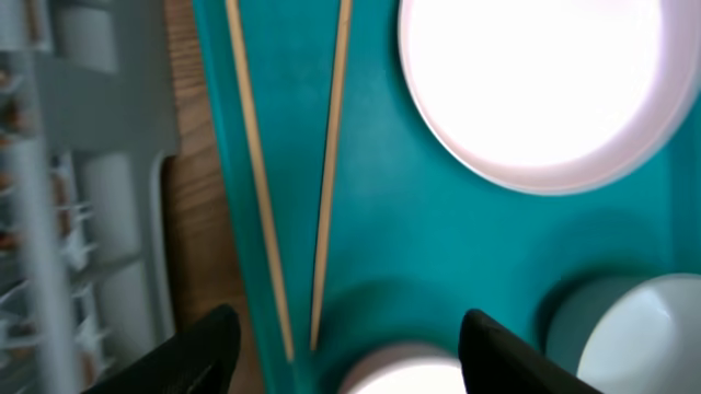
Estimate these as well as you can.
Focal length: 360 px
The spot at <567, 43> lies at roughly 0.223 m from the camera.
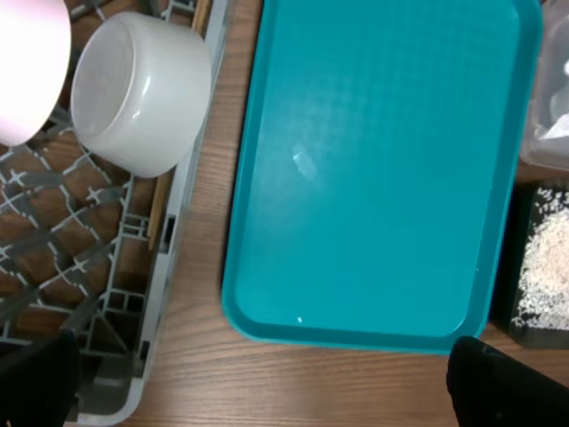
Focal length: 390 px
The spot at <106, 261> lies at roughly 0.350 m from the camera.
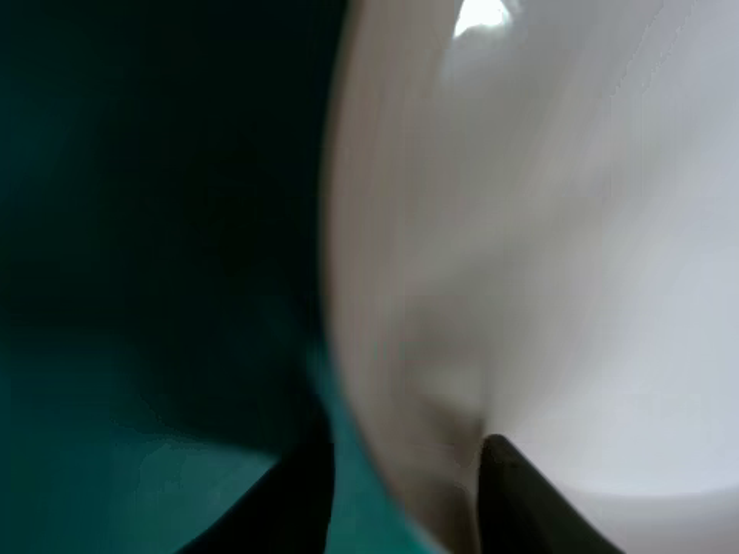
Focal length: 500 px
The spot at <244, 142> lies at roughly 0.076 m from the camera.
